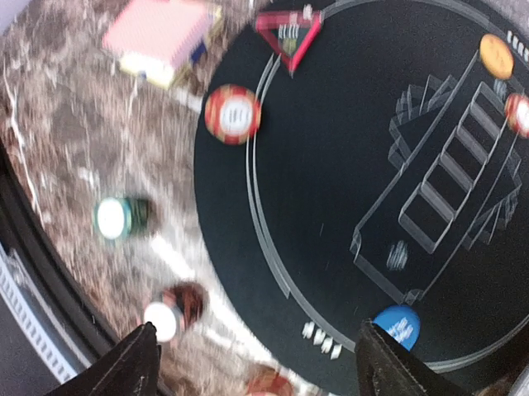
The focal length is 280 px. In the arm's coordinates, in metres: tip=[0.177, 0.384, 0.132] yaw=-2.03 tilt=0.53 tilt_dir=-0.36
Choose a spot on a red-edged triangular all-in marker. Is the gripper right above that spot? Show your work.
Red-edged triangular all-in marker: at (289, 30)
Going straight down, the gripper lands at: (268, 277)
Offset right in the picture ~ 0.022 m
Offset up in the picture ~ 0.216 m
Picture right, in the arm's axes = (cos(yaw), sin(yaw)) = (cos(-2.03), sin(-2.03)) = (-0.443, -0.896)
Picture up, in the arm's axes = (-sin(yaw), cos(yaw)) = (0.896, -0.443)
Move = offset right * picture right + offset up * picture up = 0.022 * (-0.443, -0.896) + 0.216 * (0.896, -0.443) = (0.184, -0.115) m
Target = tip + move = (0.177, 0.384) + (0.184, -0.115) = (0.361, 0.269) m
Distance to move = sqrt(0.184**2 + (-0.115)**2) = 0.217 m
Lined up (within 0.02 m)? 0.217 >= 0.02, so no
